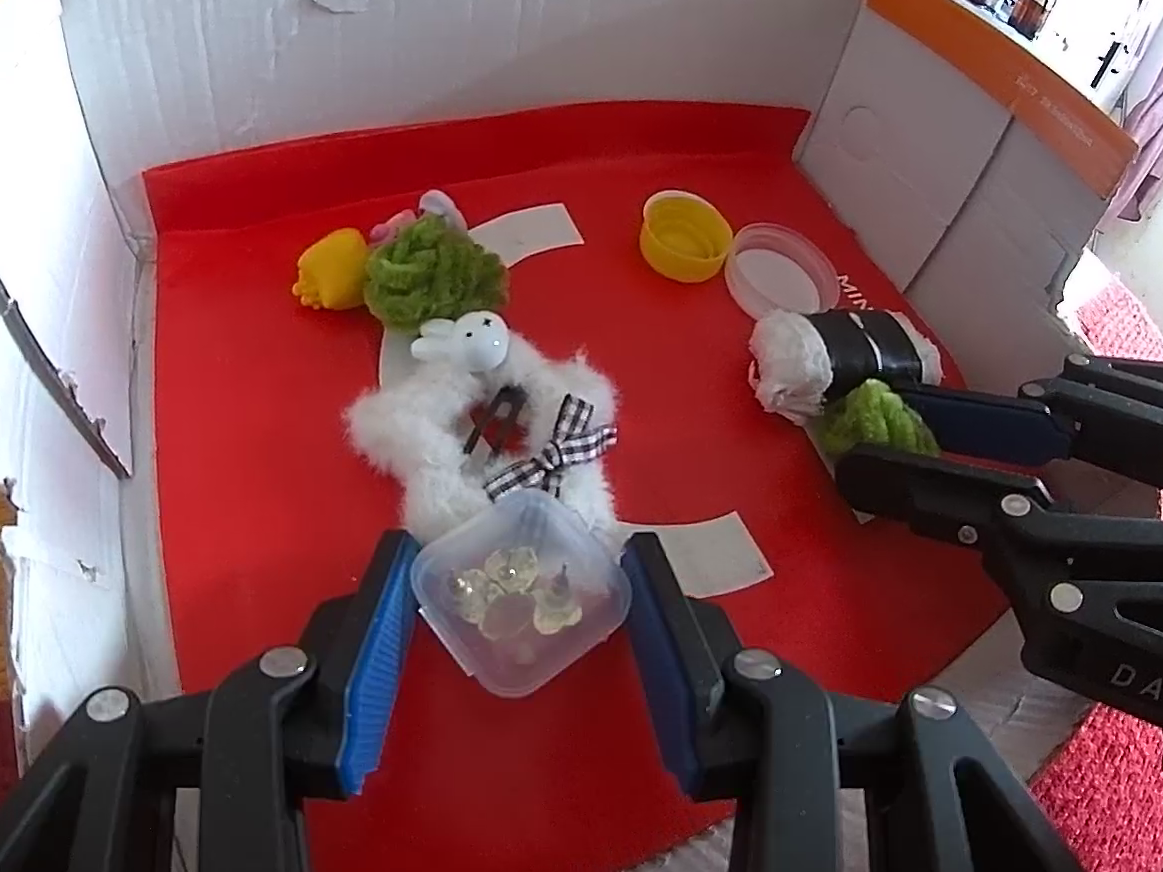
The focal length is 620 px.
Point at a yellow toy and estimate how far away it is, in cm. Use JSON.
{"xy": [331, 266], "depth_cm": 15.4}
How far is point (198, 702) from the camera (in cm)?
7.0
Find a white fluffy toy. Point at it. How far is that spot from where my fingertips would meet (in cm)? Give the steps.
Where the fingertips would meet: at (519, 550), depth ≈ 13.1 cm
White fluffy toy: at (409, 428), depth ≈ 13.3 cm
Ahead = object depth − fingertip depth = 13.3 − 13.1 = 0.2 cm
Right of the fingertips ≈ -2.4 cm
Down from the fingertips ≈ -2.7 cm
Distance = √(ahead² + right² + down²) = √(0.2² + (-2.4)² + (-2.7)²) = 3.6 cm
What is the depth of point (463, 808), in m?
0.096
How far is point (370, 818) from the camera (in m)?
0.092
